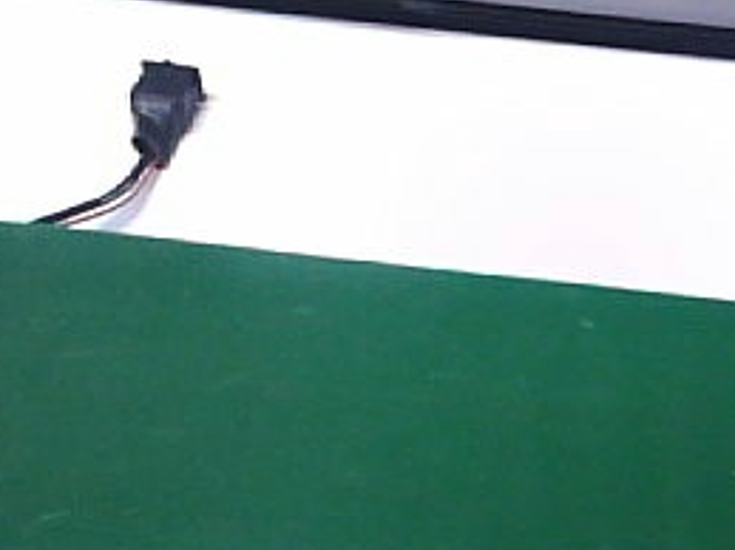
Depth-wise, point (1, 26) exceeds point (418, 279) by 19.2 cm.
In the depth comparison of point (605, 134) and point (591, 401), the closer one is point (591, 401).
Along the camera's viewing axis, point (219, 367) is 34.7 cm out.
In camera coordinates, point (205, 341) has a depth of 35.3 cm.
From the lens, point (708, 446) is about 32.0 cm away.
Taking depth into account, point (205, 341) and point (708, 446) are 12.6 cm apart.
